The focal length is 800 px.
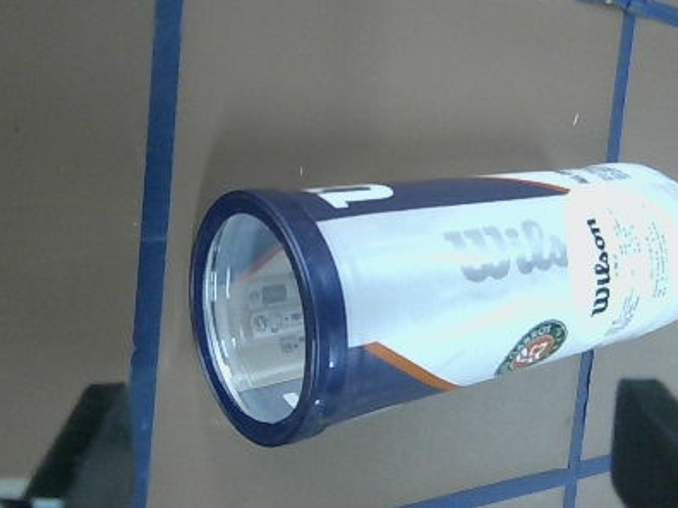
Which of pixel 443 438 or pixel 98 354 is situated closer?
pixel 98 354

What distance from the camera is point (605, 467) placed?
437mm

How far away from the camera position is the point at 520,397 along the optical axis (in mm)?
388

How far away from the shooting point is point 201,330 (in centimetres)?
27.1

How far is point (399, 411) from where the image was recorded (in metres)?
0.342

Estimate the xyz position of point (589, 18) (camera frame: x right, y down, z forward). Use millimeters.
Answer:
(118, -111, 375)

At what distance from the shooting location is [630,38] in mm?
395

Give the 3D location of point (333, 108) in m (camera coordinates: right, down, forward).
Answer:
(-0.002, -0.054, 0.297)

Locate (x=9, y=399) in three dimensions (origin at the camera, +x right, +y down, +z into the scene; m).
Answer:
(-0.100, 0.044, 0.244)

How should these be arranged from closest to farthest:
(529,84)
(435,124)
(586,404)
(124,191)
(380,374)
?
(380,374) < (124,191) < (435,124) < (529,84) < (586,404)

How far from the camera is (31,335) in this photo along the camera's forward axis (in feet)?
0.804

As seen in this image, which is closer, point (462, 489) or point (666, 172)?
point (462, 489)

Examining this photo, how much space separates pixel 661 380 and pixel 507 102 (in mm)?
203

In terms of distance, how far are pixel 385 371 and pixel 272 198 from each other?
60mm

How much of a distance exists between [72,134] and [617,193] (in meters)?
0.198

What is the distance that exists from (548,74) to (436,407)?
0.157 meters

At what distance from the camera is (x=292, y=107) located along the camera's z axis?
28.6 cm

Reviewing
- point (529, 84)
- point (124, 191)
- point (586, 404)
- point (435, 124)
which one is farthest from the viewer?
point (586, 404)

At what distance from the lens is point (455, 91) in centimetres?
33.2

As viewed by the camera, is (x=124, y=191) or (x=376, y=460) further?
(x=376, y=460)

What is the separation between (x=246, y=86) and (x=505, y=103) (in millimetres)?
130

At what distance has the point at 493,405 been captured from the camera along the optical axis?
37.7 centimetres

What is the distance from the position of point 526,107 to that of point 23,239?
22.3 centimetres
